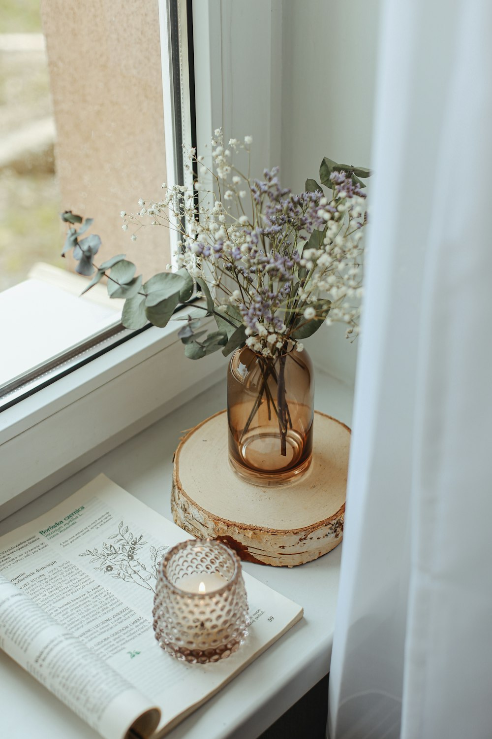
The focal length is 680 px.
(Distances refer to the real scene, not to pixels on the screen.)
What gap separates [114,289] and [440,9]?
0.45 meters

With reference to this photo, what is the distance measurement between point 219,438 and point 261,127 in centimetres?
48

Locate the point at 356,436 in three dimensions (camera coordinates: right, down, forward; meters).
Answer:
(0.10, 0.06, 0.59)

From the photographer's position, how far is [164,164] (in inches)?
41.7

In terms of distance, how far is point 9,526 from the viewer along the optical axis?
953 millimetres

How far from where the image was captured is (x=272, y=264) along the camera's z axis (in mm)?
711

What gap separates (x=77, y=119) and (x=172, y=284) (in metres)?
0.42

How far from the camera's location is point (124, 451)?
3.57 feet

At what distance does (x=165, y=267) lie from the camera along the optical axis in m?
1.12

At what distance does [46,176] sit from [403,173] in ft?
2.29

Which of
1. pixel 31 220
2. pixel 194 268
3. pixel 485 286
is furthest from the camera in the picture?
pixel 31 220

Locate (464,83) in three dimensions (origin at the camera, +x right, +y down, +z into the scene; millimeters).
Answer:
(149, -195, 467)

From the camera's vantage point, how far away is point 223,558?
79 cm

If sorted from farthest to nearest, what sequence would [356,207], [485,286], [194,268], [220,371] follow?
[220,371] > [194,268] > [356,207] > [485,286]

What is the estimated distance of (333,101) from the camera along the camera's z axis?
3.32ft

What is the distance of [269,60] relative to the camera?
1.01 metres

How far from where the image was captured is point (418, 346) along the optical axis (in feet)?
1.86

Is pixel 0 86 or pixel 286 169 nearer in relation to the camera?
pixel 0 86

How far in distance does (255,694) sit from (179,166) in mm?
735

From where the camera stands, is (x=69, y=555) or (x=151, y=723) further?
(x=69, y=555)

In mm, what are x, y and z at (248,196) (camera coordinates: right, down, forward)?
(3, -270, 1071)

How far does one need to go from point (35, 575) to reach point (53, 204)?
0.55 meters

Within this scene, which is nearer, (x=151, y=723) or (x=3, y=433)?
(x=151, y=723)
